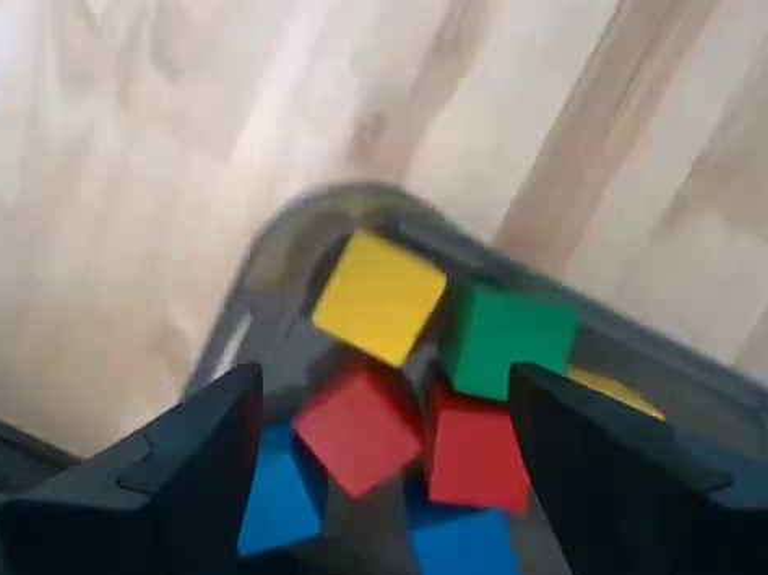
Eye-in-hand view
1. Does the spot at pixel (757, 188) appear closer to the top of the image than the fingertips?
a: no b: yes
b
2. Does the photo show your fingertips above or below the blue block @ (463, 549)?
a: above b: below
a
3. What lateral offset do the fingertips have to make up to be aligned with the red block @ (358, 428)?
Left: 0.2 cm
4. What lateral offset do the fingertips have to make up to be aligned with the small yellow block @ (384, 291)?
Right: 0.5 cm
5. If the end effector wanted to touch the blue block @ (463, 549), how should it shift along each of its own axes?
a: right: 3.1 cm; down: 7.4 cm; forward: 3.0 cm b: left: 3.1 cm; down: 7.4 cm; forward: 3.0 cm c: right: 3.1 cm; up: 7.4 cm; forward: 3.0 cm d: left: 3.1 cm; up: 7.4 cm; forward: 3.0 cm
a
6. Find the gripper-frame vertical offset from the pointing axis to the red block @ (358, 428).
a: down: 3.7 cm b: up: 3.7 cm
a
